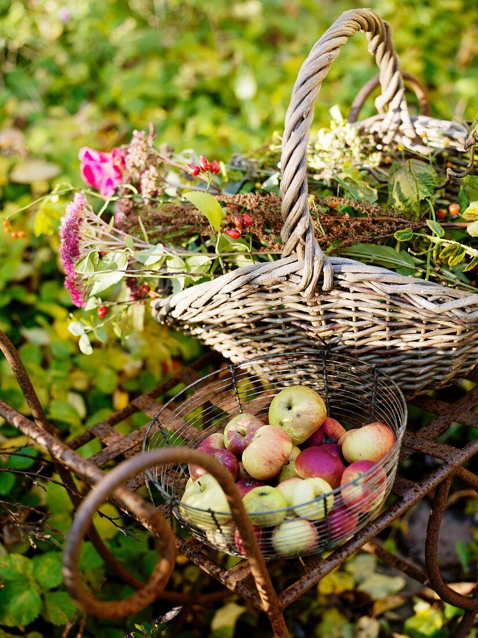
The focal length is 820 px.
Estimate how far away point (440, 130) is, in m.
1.277
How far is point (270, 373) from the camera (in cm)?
111.2
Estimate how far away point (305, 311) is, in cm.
99.6
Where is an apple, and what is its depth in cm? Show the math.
Pixel: (298, 412)
Opposite edges: (274, 397), (320, 426)
Size in the image = √((320 - 274)² + (426 - 397)²) = 54 px
True size ≈ 6.4 cm
Depth = focal length × true size / size in the image = 820 × 6.4 / 54 = 97.2 cm
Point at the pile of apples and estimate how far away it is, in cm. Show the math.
Pixel: (291, 475)
Opposite edges: (179, 506), (394, 442)
Size in the image = √((394 - 179)² + (506 - 442)²) = 224 px
True size ≈ 24.7 cm
Depth = focal length × true size / size in the image = 820 × 24.7 / 224 = 90.4 cm
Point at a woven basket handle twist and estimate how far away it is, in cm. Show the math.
Pixel: (303, 121)
Opposite edges: (298, 289), (367, 8)
Size in the image = √((367 - 298)² + (289 - 8)²) = 289 px
True size ≈ 32.9 cm
Depth = focal length × true size / size in the image = 820 × 32.9 / 289 = 93.3 cm
